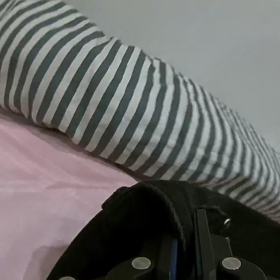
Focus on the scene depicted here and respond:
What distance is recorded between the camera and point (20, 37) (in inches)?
6.89

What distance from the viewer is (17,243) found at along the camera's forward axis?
0.532 ft

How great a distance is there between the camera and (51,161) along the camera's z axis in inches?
8.50

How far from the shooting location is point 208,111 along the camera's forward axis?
26.3cm

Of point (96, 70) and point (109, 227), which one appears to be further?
point (96, 70)

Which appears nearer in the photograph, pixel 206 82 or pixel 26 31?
pixel 26 31

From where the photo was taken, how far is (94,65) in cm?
20.1

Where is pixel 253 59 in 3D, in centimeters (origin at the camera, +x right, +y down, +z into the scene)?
(16.7, -12.7, 32.2)

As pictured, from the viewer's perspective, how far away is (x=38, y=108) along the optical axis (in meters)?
0.18

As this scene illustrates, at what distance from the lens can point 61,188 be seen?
0.21m

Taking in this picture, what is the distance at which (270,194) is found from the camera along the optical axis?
0.26 meters

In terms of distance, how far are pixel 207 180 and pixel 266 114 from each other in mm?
227

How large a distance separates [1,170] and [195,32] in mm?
297

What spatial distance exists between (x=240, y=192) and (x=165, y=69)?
166 mm

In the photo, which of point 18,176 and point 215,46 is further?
point 215,46

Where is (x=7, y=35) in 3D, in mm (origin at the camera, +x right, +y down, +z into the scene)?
(-118, -89, 172)

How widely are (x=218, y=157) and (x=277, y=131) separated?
0.24 metres
